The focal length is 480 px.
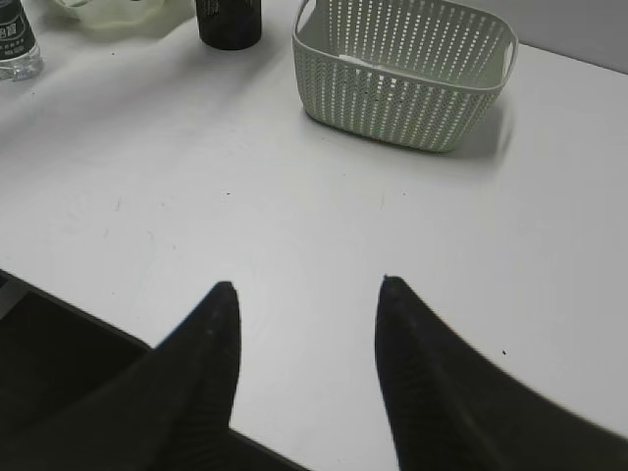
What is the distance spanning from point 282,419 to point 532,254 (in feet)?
0.833

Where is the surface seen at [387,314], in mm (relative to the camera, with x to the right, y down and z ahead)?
(16, 22, 107)

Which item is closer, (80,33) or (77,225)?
(77,225)

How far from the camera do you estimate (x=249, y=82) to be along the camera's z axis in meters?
0.546

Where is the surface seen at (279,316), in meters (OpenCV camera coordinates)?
(-0.028, 0.075, 0.369)

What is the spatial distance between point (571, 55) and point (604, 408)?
0.465 meters

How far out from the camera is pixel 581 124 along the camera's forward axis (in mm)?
540

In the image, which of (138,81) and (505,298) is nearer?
(505,298)

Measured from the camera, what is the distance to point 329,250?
0.409m

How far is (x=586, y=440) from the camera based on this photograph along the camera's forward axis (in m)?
0.060

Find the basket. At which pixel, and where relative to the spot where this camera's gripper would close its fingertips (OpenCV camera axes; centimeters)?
[412, 89], offset (8.6, -13.8, 30.5)

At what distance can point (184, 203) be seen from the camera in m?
0.431

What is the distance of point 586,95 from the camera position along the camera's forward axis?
57.3cm

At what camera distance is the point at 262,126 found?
0.502 meters

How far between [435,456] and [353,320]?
0.297 metres

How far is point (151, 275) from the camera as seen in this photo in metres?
0.384

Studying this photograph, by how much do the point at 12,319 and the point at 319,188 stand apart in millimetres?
1033

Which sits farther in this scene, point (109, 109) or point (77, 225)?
point (109, 109)
